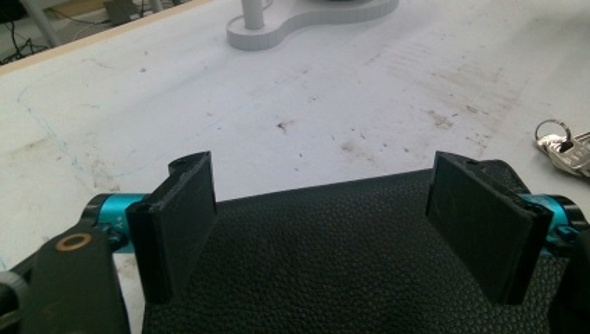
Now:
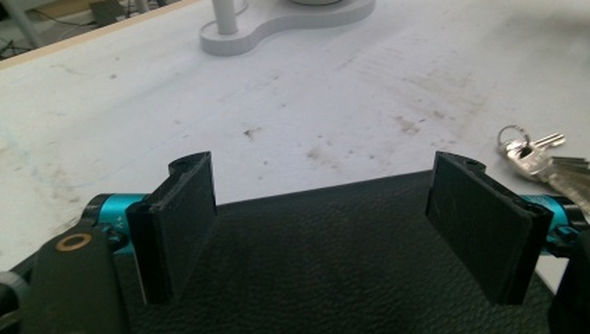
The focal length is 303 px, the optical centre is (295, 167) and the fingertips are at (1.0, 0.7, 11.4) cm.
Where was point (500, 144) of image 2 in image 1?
[538, 139]
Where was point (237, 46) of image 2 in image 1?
[264, 41]
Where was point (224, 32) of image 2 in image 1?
[251, 27]
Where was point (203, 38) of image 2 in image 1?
[230, 32]
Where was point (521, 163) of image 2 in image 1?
[561, 157]
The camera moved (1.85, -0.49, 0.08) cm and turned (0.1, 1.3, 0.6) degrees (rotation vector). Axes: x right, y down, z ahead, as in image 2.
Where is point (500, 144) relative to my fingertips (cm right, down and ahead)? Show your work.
Match in image 1: (538, 139)
Lens distortion: small
With the camera's turn undone = (538, 139) rotated by (-0.1, -1.3, -0.6) degrees = (527, 138)
Shift in x = 527 - 500 = 27 px
Pixels from centre = 527 - 295 = 232 px
Depth = (focal length * move right - pixels from centre * move ahead) / shift = (303 * 1.85 - 232 * 0.08) / 27 = (560.55 - 18.56) / 27 = 541.99 / 27 = 20.1 cm
Right of the camera ~ 13.8 cm
Down from the camera ~ -1.5 cm
Offset = (right, down, depth) - fingertips = (13.8, -1.5, 20.1) - (1.0, 0.7, 11.4) = (12.8, -2.2, 8.7) cm
Between the fingers? no
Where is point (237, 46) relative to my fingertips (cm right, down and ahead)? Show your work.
Match in image 1: (264, 41)
Lens distortion: small
With the camera's turn undone = (264, 41) rotated by (-0.1, -1.3, -0.6) degrees = (256, 42)
Shift in x = 256 - 237 = 19 px
Pixels from centre = 256 - 295 = -39 px
Depth = (focal length * move right - pixels from centre * move ahead) / shift = (303 * 1.85 - (-39) * 0.08) / 19 = (560.55 - (-3.12)) / 19 = 563.67 / 19 = 29.7 cm
Right of the camera = (x - centre x) * depth / focal length = (237 - 295) * 29.7 / 303 = -5.7 cm
Down from the camera = (y - centre y) * depth / focal length = (46 - 167) * 29.7 / 303 = -11.9 cm
Offset = (right, down, depth) - fingertips = (-5.7, -11.9, 29.7) - (1.0, 0.7, 11.4) = (-6.7, -12.6, 18.3) cm
Between the fingers? no
